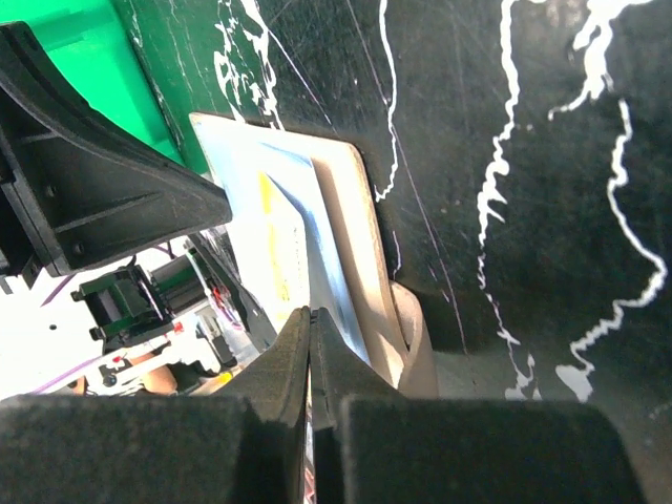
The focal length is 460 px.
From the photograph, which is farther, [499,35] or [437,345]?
[437,345]

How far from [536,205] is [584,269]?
0.012m

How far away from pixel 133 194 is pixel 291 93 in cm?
11.3

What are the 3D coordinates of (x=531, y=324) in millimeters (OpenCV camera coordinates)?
(37, 14, 88)

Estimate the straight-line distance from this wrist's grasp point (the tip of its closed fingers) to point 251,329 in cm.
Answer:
36.5

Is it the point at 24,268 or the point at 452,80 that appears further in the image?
the point at 24,268

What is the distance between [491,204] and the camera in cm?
8.1

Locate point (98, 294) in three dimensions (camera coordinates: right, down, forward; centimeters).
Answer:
(-24.9, 4.5, 46.4)

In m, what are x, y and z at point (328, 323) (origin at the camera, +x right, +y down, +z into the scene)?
(-0.002, 0.020, 0.124)

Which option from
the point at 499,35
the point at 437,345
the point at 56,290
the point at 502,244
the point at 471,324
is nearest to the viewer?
the point at 499,35

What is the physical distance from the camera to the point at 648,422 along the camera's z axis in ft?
0.245

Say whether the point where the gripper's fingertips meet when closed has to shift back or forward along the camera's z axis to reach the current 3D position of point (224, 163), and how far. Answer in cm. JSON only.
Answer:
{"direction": "forward", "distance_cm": 6.1}

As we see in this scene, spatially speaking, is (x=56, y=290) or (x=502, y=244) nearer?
(x=502, y=244)

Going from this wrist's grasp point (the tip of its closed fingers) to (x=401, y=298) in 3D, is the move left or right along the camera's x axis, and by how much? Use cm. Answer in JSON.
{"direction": "right", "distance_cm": 2.7}

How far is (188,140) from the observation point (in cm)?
28.4

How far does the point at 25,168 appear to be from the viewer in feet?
0.572

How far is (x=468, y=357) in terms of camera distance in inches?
4.51

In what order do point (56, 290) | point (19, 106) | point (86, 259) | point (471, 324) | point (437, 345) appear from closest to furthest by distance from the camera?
point (471, 324)
point (437, 345)
point (19, 106)
point (86, 259)
point (56, 290)

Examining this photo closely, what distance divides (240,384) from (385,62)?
66mm

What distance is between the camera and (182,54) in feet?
0.660

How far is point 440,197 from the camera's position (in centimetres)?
9.3

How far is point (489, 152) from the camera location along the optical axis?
2.98 inches

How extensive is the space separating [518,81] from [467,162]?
19 millimetres

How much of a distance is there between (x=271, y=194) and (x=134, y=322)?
38.6cm

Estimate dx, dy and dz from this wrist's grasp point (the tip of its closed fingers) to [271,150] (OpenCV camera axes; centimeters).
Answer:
(-1.3, -5.4, 0.2)

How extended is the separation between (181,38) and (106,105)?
5.20 inches

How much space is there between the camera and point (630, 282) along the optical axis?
0.065 meters
